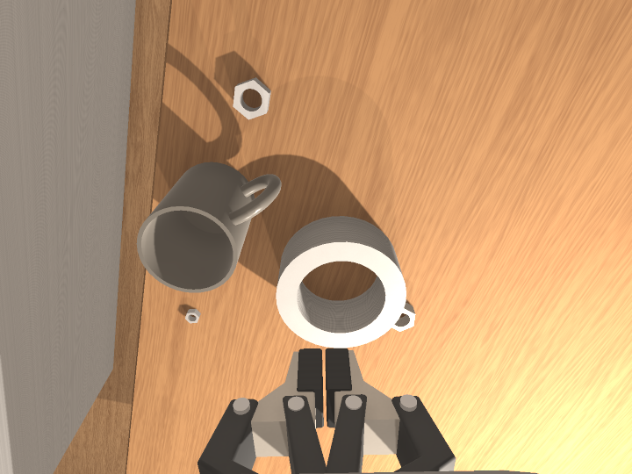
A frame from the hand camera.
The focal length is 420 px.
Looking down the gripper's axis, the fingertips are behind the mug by 0.218 metres.
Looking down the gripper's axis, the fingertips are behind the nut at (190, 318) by 0.237 metres.
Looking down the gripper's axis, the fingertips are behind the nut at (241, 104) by 0.227 metres.
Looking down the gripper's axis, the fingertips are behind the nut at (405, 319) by 0.232 metres.
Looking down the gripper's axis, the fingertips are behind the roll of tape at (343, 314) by 0.217 metres.
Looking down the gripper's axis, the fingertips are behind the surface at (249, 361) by 0.240 metres.
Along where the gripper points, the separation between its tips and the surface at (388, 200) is 0.238 metres.
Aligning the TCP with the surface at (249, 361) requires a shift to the left.
